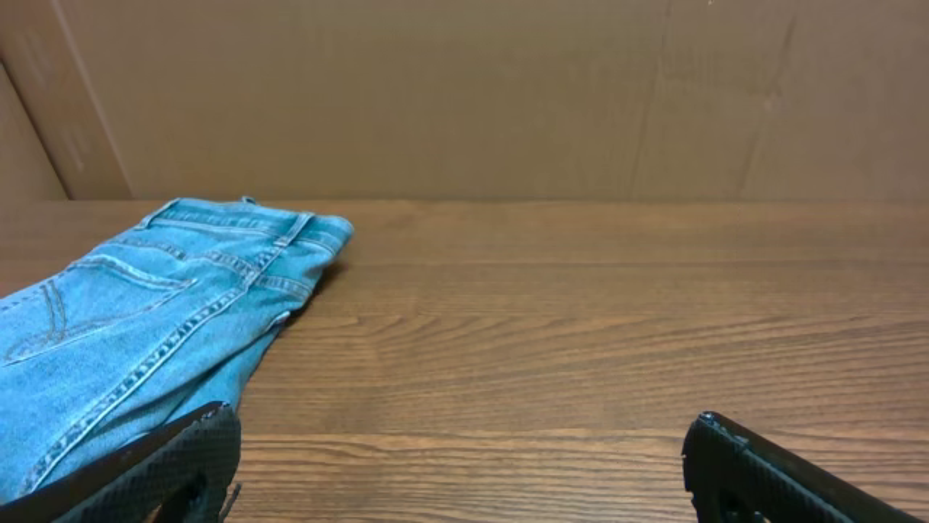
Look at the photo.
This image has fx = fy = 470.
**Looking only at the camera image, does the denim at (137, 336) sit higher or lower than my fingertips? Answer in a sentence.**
In the camera image, the denim at (137, 336) appears higher than the fingertips.

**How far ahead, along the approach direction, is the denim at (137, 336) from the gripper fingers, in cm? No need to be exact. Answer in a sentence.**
The approach-axis offset between the TCP and the denim at (137, 336) is 18 cm.

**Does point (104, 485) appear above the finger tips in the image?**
No.

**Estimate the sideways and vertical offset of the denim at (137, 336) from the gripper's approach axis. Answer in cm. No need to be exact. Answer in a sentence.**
Aligning the claw with the denim at (137, 336) in the gripper's frame takes 21 cm to the left and 10 cm down.

